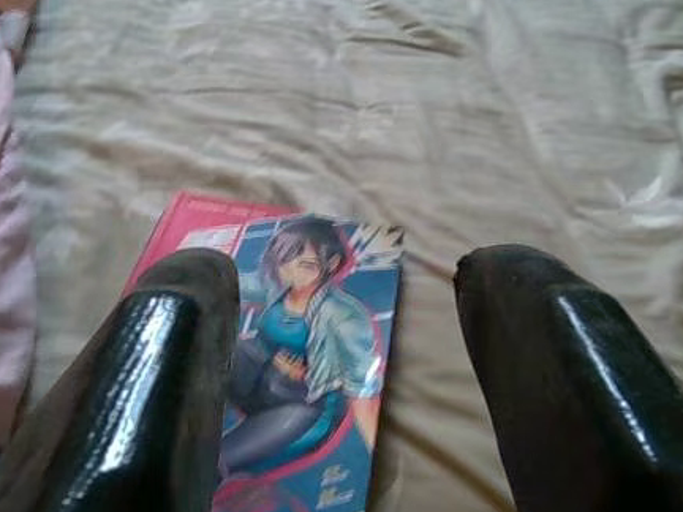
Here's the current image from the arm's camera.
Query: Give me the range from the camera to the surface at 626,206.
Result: Approximately 17.8 in.
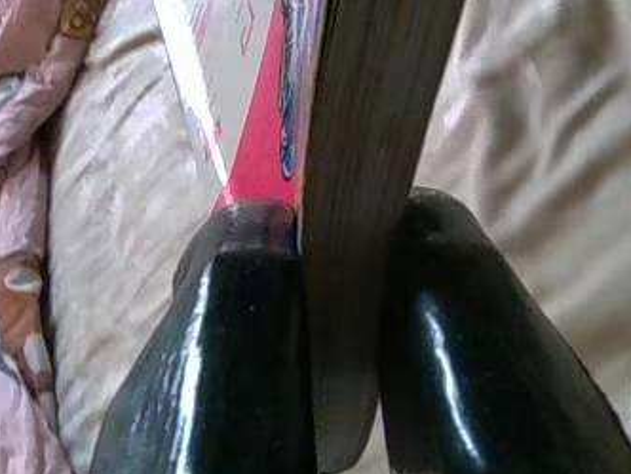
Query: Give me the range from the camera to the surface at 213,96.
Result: Approximately 5.8 in.
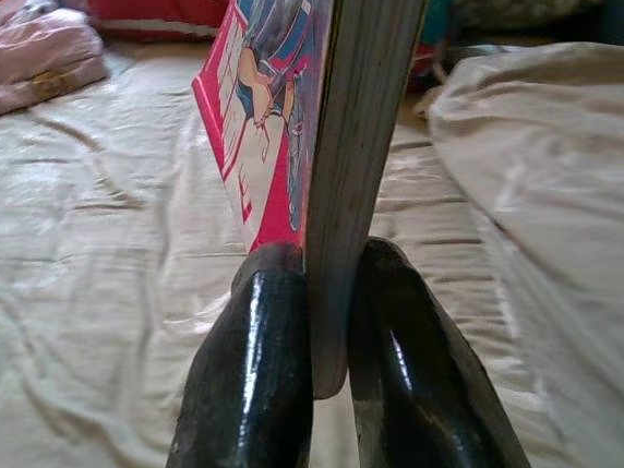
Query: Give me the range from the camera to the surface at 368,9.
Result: Approximately 2.3 in.
